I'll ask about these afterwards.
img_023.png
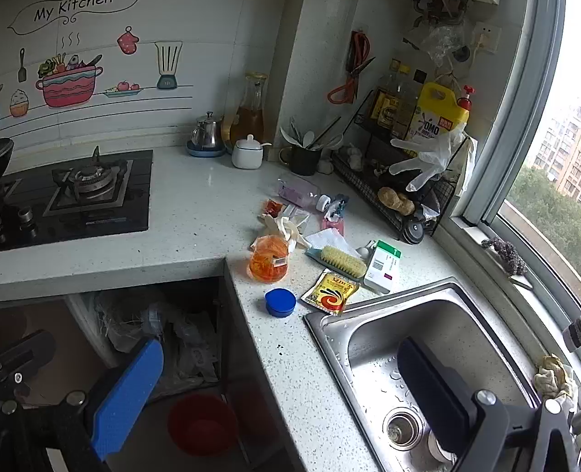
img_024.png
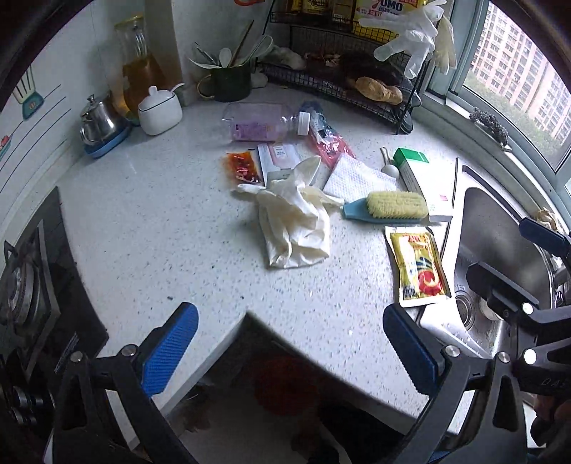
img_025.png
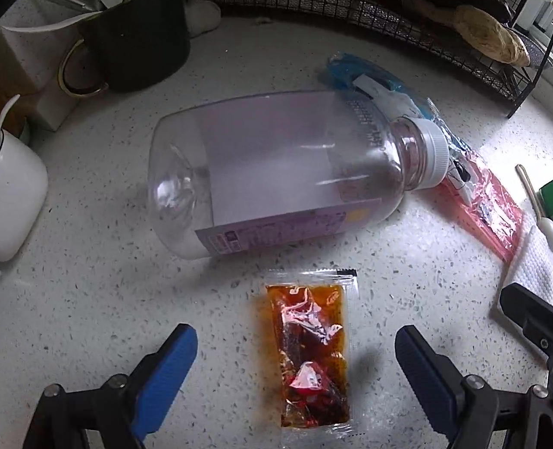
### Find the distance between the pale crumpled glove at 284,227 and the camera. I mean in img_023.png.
20.8 inches

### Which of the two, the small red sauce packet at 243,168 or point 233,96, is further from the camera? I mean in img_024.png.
Point 233,96

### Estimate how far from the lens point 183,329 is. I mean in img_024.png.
3.5 inches

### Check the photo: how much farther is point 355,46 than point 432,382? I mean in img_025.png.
5.6 inches

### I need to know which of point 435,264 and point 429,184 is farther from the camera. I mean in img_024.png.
Point 429,184

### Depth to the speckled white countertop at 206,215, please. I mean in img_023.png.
22.2 inches

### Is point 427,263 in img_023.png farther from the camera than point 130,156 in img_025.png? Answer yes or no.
Yes

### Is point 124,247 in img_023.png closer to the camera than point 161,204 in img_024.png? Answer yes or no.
No

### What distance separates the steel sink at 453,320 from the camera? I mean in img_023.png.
20.8 inches

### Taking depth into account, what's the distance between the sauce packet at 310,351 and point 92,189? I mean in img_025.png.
6.6 inches

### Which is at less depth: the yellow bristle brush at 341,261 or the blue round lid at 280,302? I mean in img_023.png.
The blue round lid

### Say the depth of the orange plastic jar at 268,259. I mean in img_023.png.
16.6 inches

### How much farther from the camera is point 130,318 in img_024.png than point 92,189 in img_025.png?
1.3 inches

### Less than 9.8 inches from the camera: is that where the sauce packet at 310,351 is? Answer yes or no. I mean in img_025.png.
Yes

